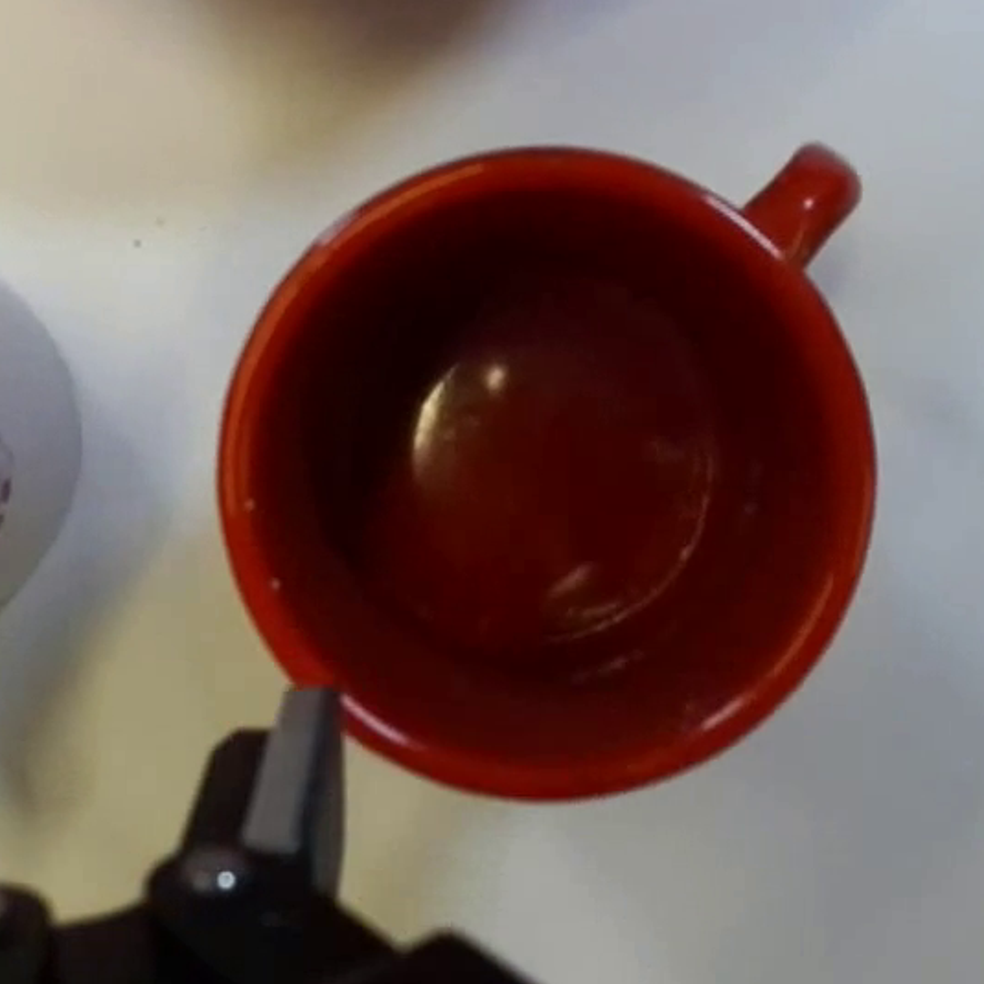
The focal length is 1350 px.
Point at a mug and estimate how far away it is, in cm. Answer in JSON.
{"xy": [543, 458], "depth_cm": 26.6}
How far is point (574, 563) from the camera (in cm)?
26.8
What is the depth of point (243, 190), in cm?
26.9
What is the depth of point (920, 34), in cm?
25.6
